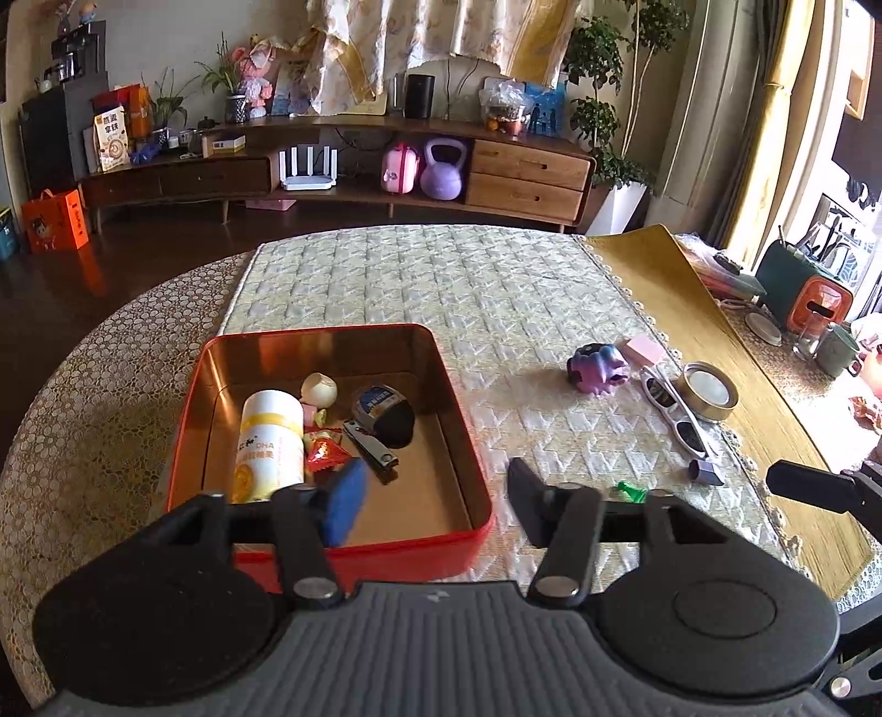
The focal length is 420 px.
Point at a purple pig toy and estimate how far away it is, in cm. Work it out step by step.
Location: (598, 367)
Opposite edges: (597, 343), (597, 394)
Size in pixels = 394 − 343 = 51 px
Real size ≈ 4.7 cm
Depth = focal length × real size / size in pixels = 420 × 4.7 / 51 = 38.7 cm
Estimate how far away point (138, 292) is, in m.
1.240
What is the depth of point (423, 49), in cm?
135.2
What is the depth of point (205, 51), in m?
1.310
